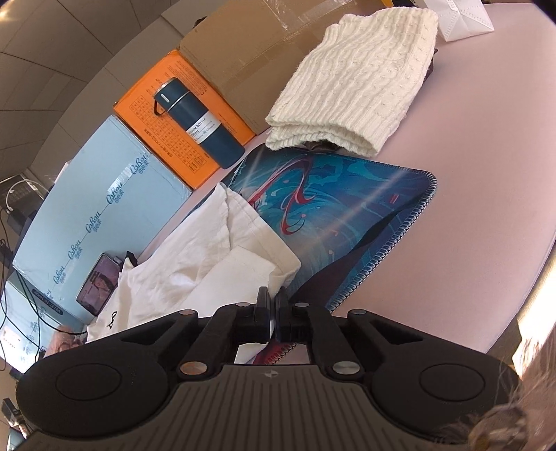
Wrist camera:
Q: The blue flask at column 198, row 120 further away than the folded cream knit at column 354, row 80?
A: Yes.
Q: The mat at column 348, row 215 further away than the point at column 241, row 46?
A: No.
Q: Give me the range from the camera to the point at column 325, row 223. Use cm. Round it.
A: 20 cm.
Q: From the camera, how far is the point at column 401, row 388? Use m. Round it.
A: 0.05 m.
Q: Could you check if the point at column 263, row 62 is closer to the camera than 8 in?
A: No.
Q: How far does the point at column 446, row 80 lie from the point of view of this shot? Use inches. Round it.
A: 8 in.
